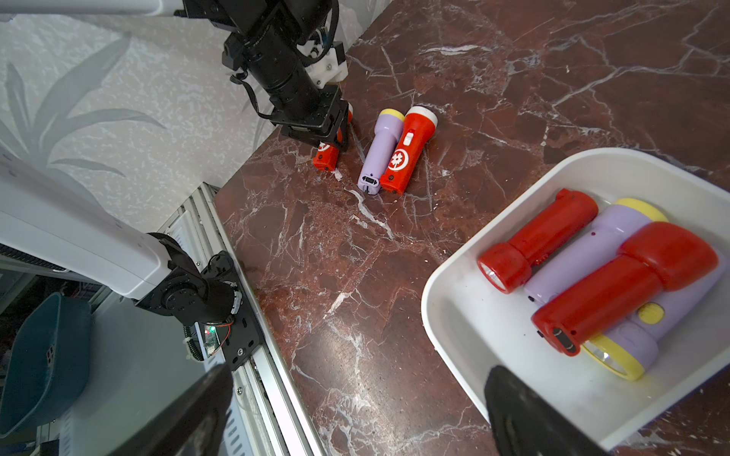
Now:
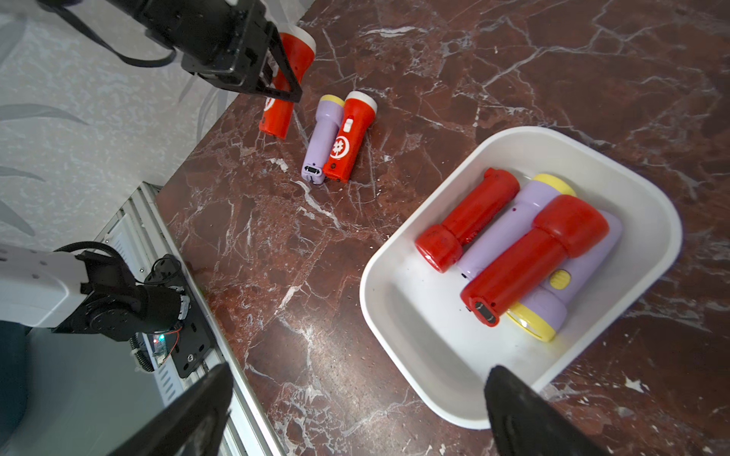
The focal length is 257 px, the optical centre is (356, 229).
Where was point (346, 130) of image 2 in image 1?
[405, 143]
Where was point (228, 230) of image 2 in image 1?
[281, 232]
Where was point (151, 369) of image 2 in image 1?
[200, 359]
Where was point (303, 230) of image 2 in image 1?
[356, 238]
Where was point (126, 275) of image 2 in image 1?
[192, 263]
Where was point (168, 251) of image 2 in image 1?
[223, 248]
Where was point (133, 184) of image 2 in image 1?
[195, 184]
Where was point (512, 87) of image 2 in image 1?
[586, 107]
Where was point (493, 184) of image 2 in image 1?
[567, 206]
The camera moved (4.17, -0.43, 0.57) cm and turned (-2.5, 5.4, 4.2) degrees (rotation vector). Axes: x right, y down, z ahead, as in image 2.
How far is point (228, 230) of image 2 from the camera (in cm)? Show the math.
In image 1: (281, 232)
Lens distortion: small
Corrected for the turn = (281, 232) rotated by (2.5, -5.4, -4.2) degrees = (254, 227)
Disparity in x = 254 - 228 = 26 px
Pixels from centre = 254 - 356 = -102 px
Depth = (focal length * move right - pixels from centre * move ahead) / disparity = (257 * 4.17 - (-102) * 0.57) / 26 = (1071.69 - (-58.14)) / 26 = 1129.83 / 26 = 43.5 cm
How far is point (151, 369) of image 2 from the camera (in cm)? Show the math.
In image 1: (200, 359)
Lens distortion: small, but non-square pixels can throw off triangulation
Depth by eye: about 41.3 cm
